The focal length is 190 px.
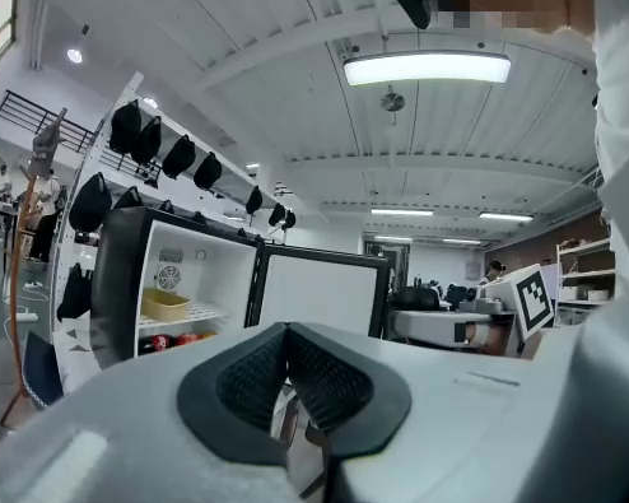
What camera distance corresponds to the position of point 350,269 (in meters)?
0.576

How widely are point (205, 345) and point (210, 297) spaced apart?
70.4cm

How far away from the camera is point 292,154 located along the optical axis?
9.318 ft

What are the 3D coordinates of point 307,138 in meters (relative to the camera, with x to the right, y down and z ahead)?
(-0.063, -1.568, 2.394)

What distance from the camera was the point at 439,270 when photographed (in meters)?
4.790

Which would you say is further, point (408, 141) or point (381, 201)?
point (381, 201)

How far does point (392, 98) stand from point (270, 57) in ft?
3.327

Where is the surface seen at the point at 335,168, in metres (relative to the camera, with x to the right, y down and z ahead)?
(0.348, -1.272, 2.817)

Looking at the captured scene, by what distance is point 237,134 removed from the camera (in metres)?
1.977

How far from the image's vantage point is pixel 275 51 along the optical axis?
974 mm

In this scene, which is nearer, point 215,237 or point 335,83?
point 215,237

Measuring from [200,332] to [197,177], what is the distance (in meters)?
0.936

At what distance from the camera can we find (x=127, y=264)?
0.918 ft

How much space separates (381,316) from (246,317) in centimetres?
43.3

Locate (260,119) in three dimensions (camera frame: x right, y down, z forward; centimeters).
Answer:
(-64.6, -167.0, 201.5)

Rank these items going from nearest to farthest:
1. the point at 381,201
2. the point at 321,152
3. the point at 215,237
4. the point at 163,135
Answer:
the point at 215,237 < the point at 163,135 < the point at 321,152 < the point at 381,201

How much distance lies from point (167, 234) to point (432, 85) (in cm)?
231.6

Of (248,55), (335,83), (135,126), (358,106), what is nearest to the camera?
(135,126)

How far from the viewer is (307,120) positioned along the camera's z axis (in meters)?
2.027

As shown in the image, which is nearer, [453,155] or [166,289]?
[166,289]

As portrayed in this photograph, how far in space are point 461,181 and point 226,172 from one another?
363.8 cm

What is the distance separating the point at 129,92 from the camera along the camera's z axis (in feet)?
1.570

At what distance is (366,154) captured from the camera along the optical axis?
2656 millimetres
